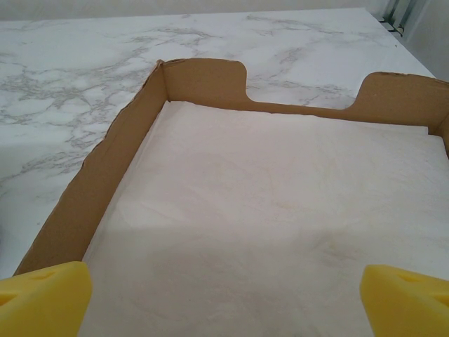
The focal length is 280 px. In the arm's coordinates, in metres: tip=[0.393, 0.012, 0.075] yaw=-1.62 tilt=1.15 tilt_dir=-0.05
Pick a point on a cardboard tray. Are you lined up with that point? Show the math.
Cardboard tray: pixel (105, 182)
Spot straight below the gripper: (226, 311)
Error right in the image ~ -0.066 m
Error up in the image ~ 0.060 m
Image right, in the arm's axes = (cos(yaw), sin(yaw)) = (cos(-1.62), sin(-1.62)) = (-0.049, -0.999)
Image up, in the arm's axes = (-sin(yaw), cos(yaw)) = (0.999, -0.049)
Move = error right * image right + error up * image up = -0.066 * (-0.049, -0.999) + 0.060 * (0.999, -0.049) = (0.063, 0.063) m
Goal = tip + move = (0.393, 0.012) + (0.063, 0.063) = (0.456, 0.075) m
Length of the move = sqrt(0.063**2 + 0.063**2) = 0.089 m
Lined up (within 0.02 m)? 0.089 >= 0.02, so no
